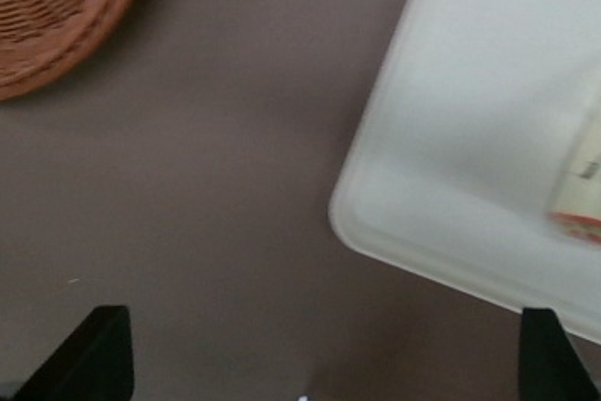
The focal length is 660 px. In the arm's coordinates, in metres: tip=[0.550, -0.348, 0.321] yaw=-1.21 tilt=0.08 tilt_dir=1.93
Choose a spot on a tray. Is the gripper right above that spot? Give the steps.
Tray: pixel (523, 9)
Spot straight below the gripper: (393, 104)
Gap right in the image: about 0.090 m
Gap up in the image: about 0.068 m
Image right, in the arm's axes = (cos(yaw), sin(yaw)) = (cos(-1.21), sin(-1.21)) = (0.353, -0.936)
Image up, in the arm's axes = (-sin(yaw), cos(yaw)) = (0.936, 0.353)
Move = gap right * image right + gap up * image up = 0.090 * (0.353, -0.936) + 0.068 * (0.936, 0.353) = (0.095, -0.060) m
Target = tip + move = (0.550, -0.348) + (0.095, -0.060) = (0.645, -0.408) m
Length of the move = sqrt(0.095^2 + (-0.060)^2) = 0.112 m
Lined up (within 0.02 m)? 0.112 >= 0.02, so no
